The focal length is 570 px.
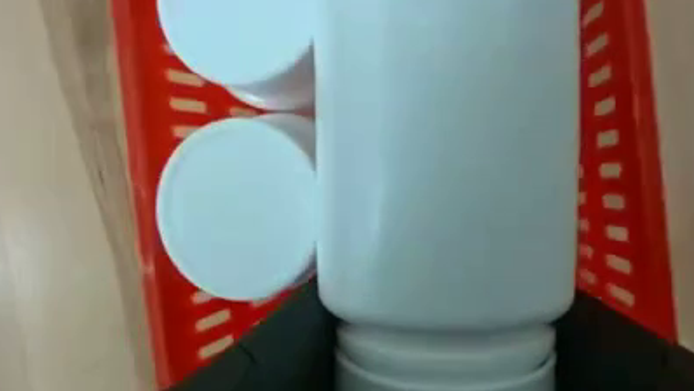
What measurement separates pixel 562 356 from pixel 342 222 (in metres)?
0.040

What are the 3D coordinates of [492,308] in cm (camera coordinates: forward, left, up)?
(8.3, -2.2, -1.7)

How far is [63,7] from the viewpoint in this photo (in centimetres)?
22.4

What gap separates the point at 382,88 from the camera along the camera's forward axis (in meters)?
0.084

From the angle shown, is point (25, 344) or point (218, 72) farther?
point (25, 344)

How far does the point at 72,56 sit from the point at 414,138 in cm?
18.8

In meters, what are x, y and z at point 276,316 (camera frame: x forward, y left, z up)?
(0.084, 0.010, -0.018)

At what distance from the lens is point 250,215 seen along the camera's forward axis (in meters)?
0.120

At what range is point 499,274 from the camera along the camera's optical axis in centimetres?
8.3

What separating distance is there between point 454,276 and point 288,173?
0.047 m

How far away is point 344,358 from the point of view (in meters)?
0.093

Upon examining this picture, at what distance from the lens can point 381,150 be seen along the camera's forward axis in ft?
0.280

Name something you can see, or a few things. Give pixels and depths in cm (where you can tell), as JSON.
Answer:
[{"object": "basket", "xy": [639, 210]}, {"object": "bottle", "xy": [449, 140], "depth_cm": 8.3}]

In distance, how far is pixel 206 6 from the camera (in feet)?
0.360

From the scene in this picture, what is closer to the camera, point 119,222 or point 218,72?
point 218,72

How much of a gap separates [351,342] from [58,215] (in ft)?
0.598

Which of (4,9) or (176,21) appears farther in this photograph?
(4,9)

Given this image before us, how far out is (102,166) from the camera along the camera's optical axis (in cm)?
22.6
